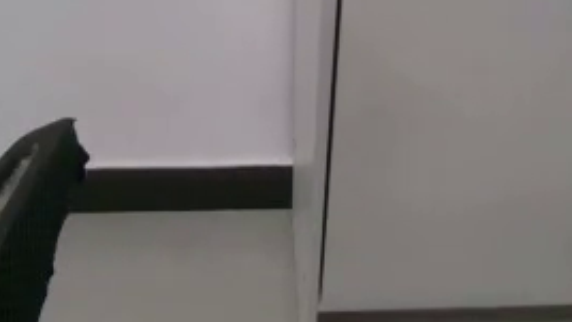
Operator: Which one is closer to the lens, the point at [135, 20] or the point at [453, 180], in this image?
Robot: point at [453, 180]
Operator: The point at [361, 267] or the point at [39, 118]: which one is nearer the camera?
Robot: point at [361, 267]
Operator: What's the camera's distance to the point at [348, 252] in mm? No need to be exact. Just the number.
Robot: 504
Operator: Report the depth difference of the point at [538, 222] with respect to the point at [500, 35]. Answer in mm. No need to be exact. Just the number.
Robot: 110
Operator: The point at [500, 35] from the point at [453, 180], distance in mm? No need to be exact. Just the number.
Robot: 112
